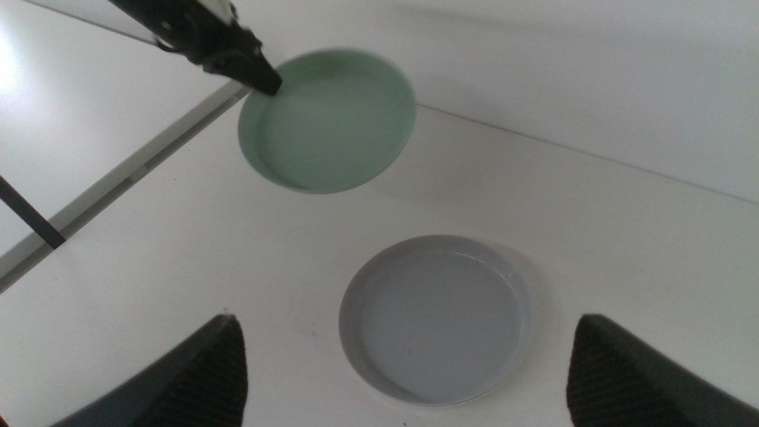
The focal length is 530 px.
Check: the mint green bowl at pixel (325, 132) lies to the left of the end effector?
A. No
B. Yes
B
how much further forward from the gripper tips to the mint green bowl
A. 433 millimetres
B. 252 millimetres
A
